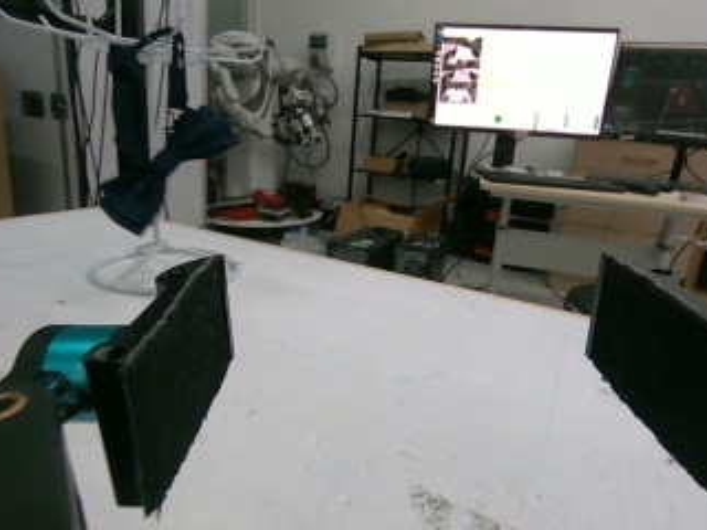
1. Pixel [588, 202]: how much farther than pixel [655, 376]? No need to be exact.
129 cm
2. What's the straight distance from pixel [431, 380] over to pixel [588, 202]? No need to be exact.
126 cm
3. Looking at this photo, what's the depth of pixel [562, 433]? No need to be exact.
27 cm
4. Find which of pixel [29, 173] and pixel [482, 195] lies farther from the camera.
pixel [482, 195]
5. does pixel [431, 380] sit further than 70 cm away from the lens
no
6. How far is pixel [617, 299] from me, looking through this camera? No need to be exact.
9 cm
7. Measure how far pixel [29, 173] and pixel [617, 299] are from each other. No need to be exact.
265 cm
